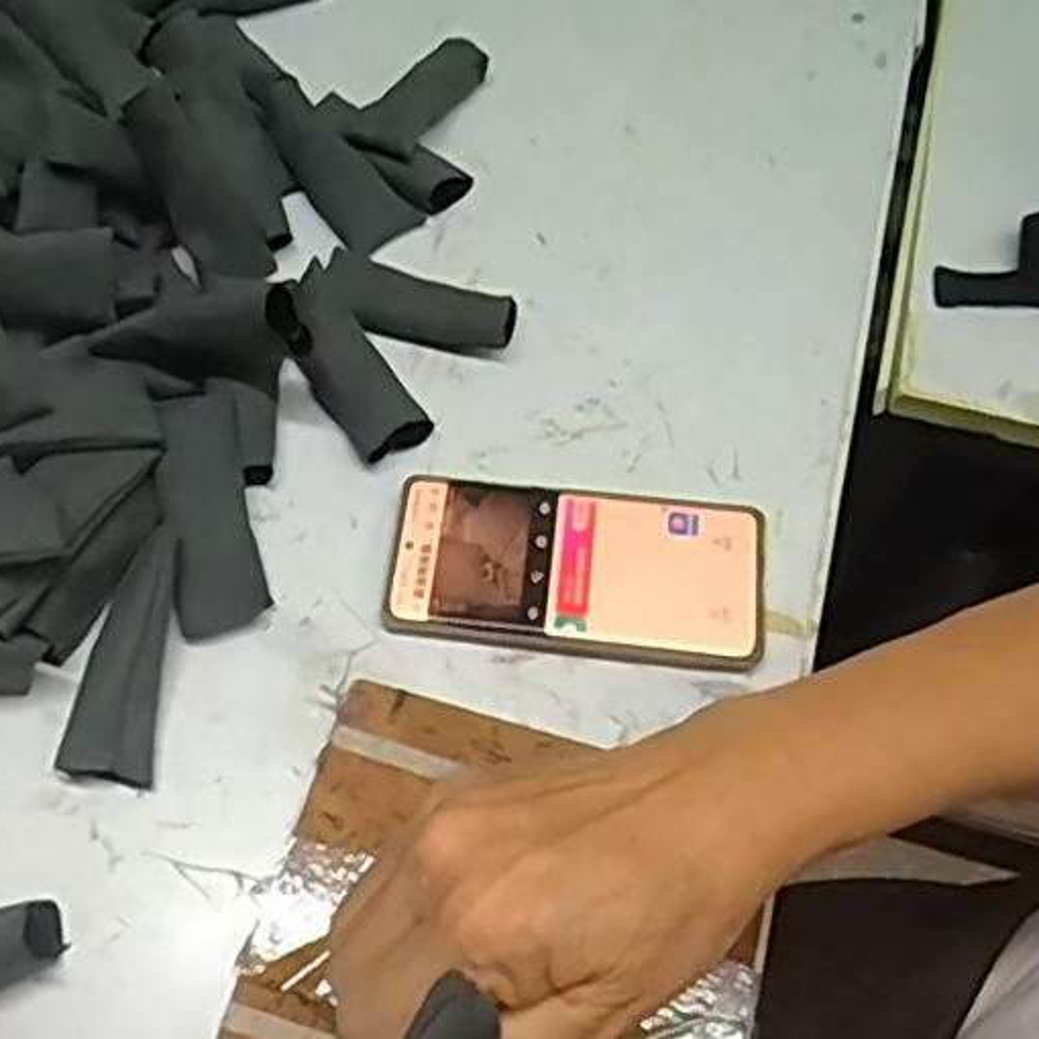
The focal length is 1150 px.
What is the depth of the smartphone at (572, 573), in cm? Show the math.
Opposite edges: (393, 554), (764, 592)
True size across the line of sight ≈ 16.2 cm
Size in the image = √((764 - 393)² + (592 - 554)²) = 373 px
Depth = focal length · true size / size in the image = 1150 · 16.2 / 373 = 49.9 cm
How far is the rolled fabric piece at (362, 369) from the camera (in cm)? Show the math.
Opposite edges: (293, 284), (410, 449)
True size across the line of sight ≈ 9.5 cm
Size in the image = √((410 - 293)² + (449 - 284)²) = 202 px
Depth = focal length · true size / size in the image = 1150 · 9.5 / 202 = 54.1 cm
